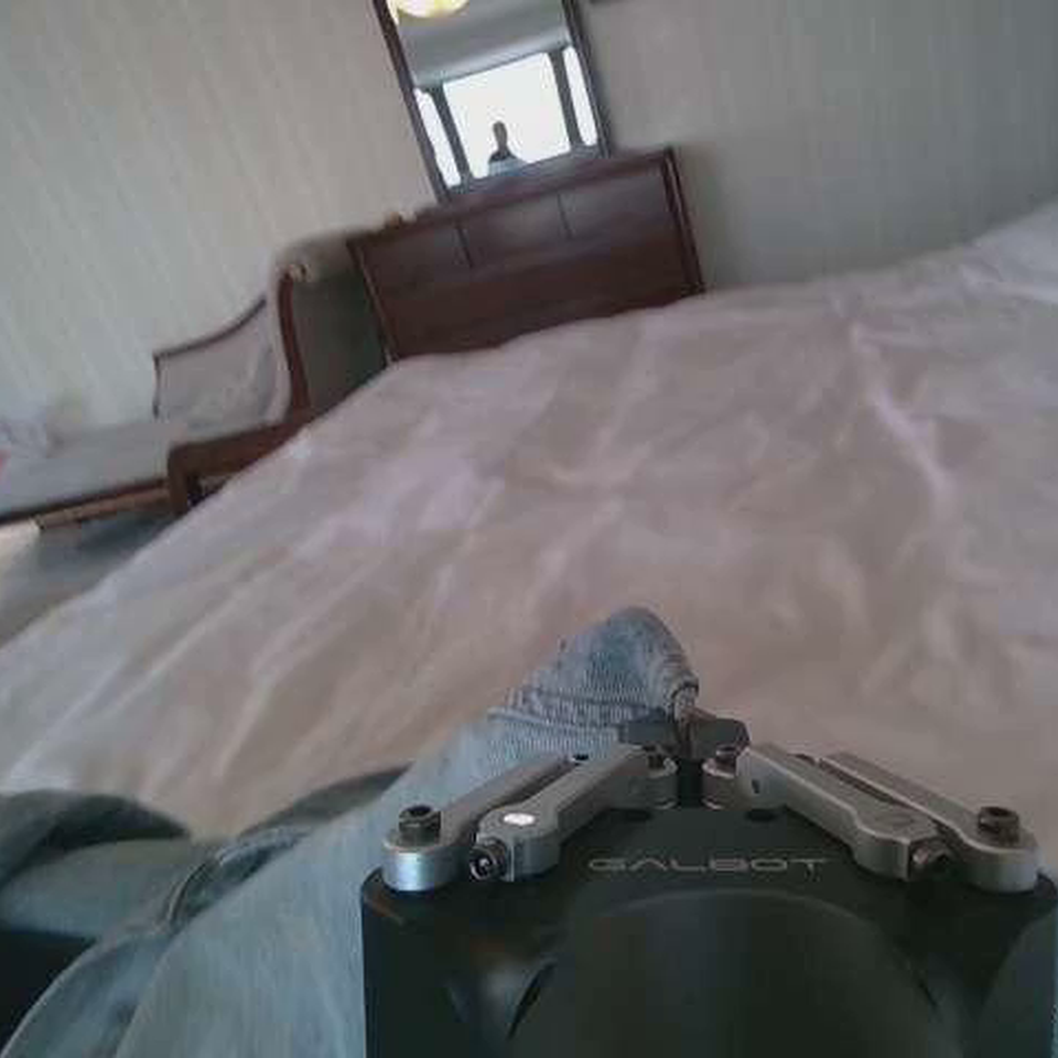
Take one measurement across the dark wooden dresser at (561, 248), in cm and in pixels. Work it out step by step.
Physical size ~ 109.9 cm
Opposite edges: (371, 295), (686, 218)
Size in pixels = sqrt((686 - 371)**2 + (295 - 218)**2) = 324 px
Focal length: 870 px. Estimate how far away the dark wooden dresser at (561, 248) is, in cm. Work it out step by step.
Distance = focal length * physical size / size in pixels = 870 * 109.9 / 324 = 295.1 cm
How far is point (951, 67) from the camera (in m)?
2.94
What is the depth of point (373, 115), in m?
3.14
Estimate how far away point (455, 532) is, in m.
0.74
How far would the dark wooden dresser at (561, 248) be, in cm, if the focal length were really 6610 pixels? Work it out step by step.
Distance = focal length * physical size / size in pixels = 6610 * 109.9 / 324 = 2242.1 cm
